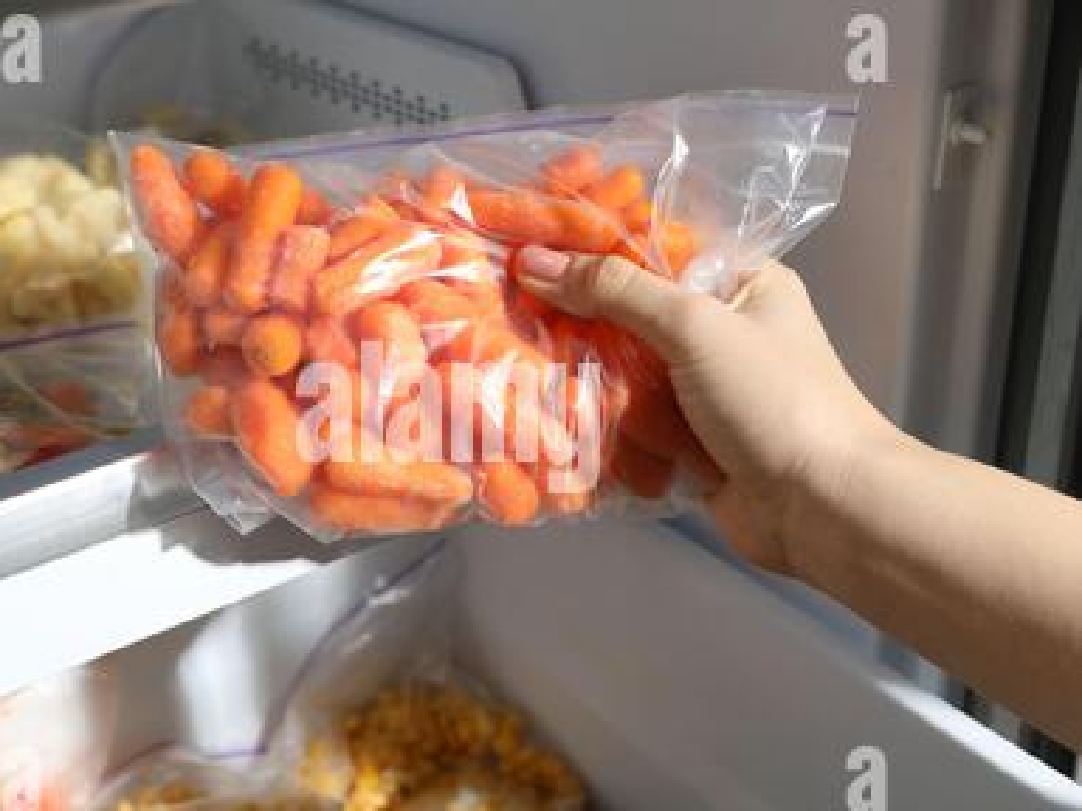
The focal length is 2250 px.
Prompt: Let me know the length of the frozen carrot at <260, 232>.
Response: Around 5.0 centimetres.

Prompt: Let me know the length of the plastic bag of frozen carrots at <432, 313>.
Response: Around 23.6 centimetres.

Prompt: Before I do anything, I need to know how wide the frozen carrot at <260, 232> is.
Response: Around 1.4 centimetres.

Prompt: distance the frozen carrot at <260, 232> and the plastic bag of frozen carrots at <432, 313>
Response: Around 6.3 centimetres.

